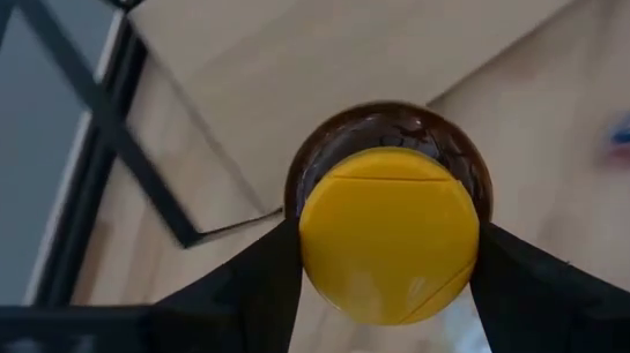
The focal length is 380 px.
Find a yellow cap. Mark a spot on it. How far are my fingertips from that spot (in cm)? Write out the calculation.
Where the fingertips would meet: pixel (388, 239), depth ≈ 11.0 cm
Yellow cap: pixel (391, 223), depth ≈ 8.8 cm
Ahead = object depth - fingertip depth = 8.8 - 11.0 = -2.2 cm
Right of the fingertips ≈ -0.1 cm
Down from the fingertips ≈ -0.8 cm
Total distance = √(ahead² + right² + down²) = √((-2.2)² + (-0.1)² + (-0.8)²) = 2.3 cm
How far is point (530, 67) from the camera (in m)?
0.327
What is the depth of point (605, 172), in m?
0.324
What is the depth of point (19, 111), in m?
0.323
